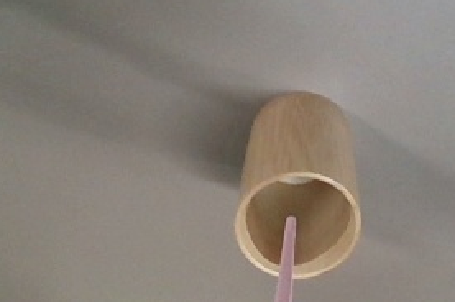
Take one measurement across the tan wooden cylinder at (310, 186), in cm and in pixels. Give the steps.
Actual size ≈ 7.4 cm
Opposite edges: (242, 176), (357, 193)
Size in the image = √((357 − 242)² + (193 − 176)²) = 116 px
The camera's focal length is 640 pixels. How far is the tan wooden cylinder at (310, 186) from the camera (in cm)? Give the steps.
Depth = focal length × actual size ÷ size in the image = 640 × 7.4 ÷ 116 = 40.8 cm
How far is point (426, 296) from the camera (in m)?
0.59
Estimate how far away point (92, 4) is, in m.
0.46
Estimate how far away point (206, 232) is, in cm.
55.7
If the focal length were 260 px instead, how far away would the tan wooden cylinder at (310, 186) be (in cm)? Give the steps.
Depth = focal length × actual size ÷ size in the image = 260 × 7.4 ÷ 116 = 16.6 cm
